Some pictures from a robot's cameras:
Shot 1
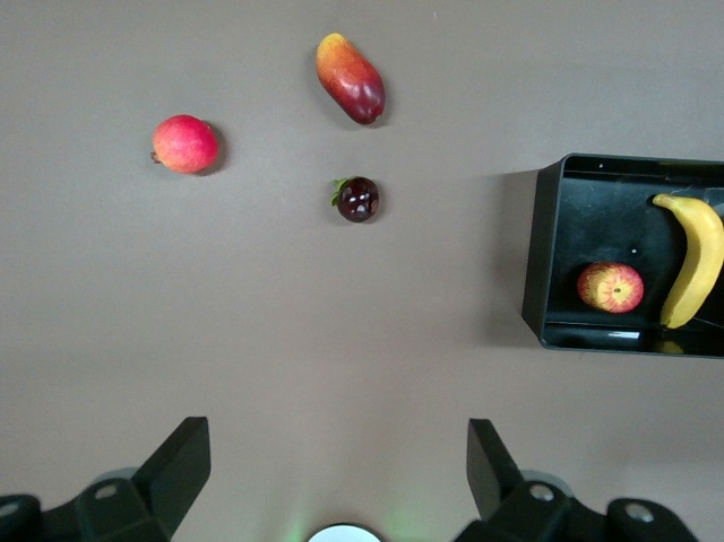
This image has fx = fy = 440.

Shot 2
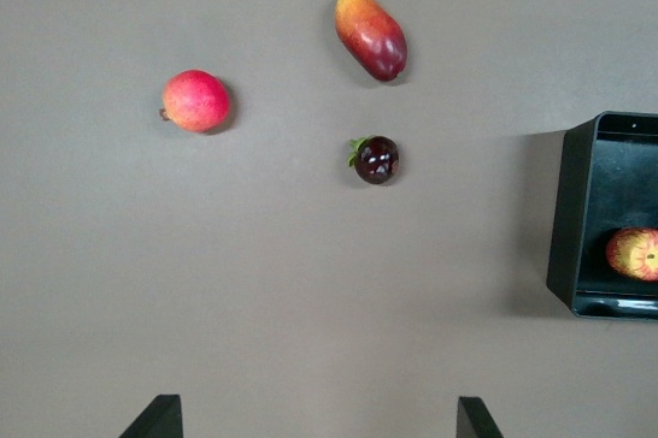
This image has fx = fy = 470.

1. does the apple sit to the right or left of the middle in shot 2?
right
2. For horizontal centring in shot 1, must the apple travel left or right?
left
